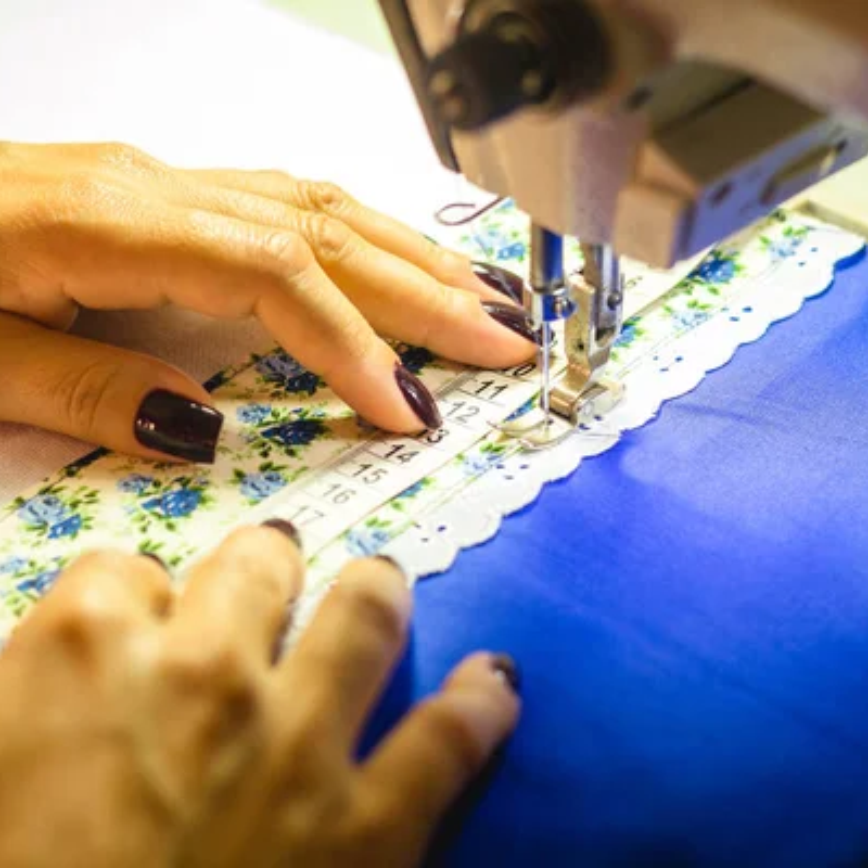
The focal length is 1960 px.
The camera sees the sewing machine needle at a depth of 42 centimeters.
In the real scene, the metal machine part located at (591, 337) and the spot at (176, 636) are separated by 12 centimeters, point to point.
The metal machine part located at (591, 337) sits 42 centimeters from the camera.
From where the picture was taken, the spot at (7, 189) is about 45 centimeters away.
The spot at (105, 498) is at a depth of 43 centimeters.
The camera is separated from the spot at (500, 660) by 38 centimeters.
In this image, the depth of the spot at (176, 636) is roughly 36 centimeters.
